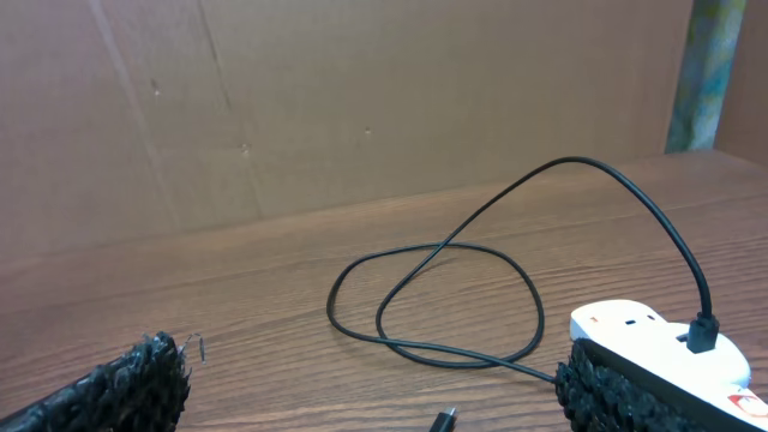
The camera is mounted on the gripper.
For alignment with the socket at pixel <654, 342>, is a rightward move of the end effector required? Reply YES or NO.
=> YES
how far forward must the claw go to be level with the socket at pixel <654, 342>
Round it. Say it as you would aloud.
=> Five centimetres
